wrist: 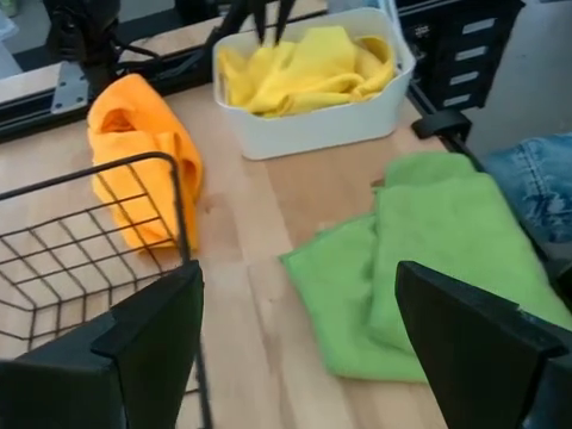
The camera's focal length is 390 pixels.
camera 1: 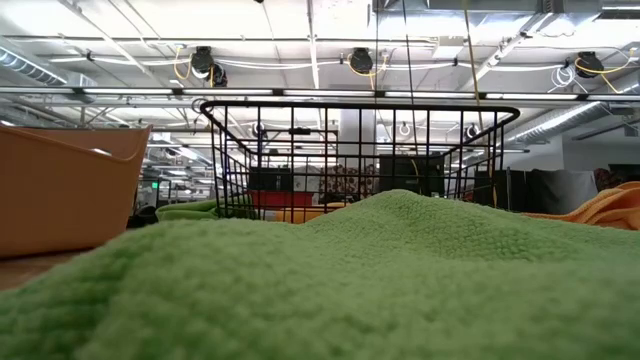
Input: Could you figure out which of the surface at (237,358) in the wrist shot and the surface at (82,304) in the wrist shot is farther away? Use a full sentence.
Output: When the surface at (237,358) in the wrist shot and the surface at (82,304) in the wrist shot are compared by camera distance, the farther is the surface at (82,304) in the wrist shot.
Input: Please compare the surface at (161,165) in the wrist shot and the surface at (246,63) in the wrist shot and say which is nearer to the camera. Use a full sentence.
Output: Comparing the surface at (161,165) in the wrist shot with the surface at (246,63) in the wrist shot, the nearer to the camera is the surface at (161,165) in the wrist shot.
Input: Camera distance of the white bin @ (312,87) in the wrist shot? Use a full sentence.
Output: The white bin @ (312,87) in the wrist shot lies at roughly 39.6 centimeters from the camera.
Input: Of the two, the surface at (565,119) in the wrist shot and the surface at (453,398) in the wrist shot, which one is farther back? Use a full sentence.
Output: Seen from the camera, of the surface at (565,119) in the wrist shot and the surface at (453,398) in the wrist shot the further one is the surface at (565,119) in the wrist shot.
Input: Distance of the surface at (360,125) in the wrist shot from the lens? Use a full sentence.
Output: The depth of the surface at (360,125) in the wrist shot is 41.9 centimeters.
